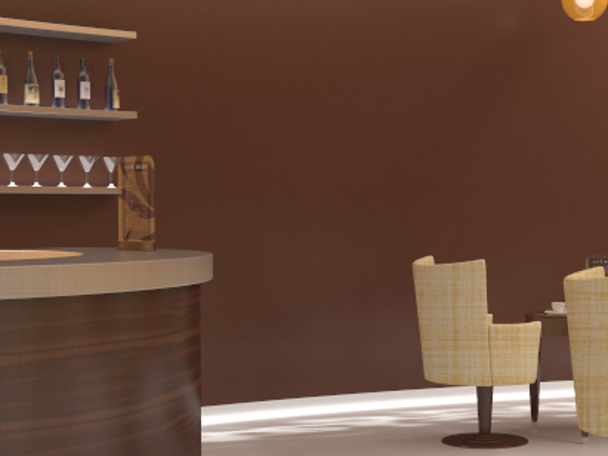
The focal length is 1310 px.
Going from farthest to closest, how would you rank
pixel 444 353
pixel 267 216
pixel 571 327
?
pixel 267 216
pixel 444 353
pixel 571 327

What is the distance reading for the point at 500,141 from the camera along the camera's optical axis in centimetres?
880

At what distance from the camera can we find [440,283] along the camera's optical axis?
6.90 metres

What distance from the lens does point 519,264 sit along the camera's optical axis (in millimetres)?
8852

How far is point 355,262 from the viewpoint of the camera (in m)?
8.43

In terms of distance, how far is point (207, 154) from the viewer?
7.95 m

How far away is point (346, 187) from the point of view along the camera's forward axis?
8.41 meters

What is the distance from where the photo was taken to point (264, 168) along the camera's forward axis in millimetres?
8144

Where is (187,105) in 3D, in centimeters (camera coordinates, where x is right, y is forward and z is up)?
(-69, 788, 73)

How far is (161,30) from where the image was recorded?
7784 mm

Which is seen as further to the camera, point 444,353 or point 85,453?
point 444,353

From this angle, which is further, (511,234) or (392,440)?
(511,234)

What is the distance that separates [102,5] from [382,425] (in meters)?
2.93

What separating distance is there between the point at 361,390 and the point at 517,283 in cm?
132

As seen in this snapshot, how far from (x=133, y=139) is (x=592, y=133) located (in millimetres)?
3258

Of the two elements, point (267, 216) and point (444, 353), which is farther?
point (267, 216)

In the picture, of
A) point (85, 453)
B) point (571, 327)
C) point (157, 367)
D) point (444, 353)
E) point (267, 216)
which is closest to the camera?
point (85, 453)

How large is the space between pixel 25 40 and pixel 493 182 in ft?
10.7

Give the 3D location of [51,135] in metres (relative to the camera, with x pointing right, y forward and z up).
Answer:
(-1.40, 7.36, 0.51)

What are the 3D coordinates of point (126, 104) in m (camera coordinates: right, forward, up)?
(-1.02, 7.65, 0.71)

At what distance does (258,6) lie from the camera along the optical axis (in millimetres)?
8116

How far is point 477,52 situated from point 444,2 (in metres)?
0.40

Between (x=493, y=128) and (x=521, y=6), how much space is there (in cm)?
85
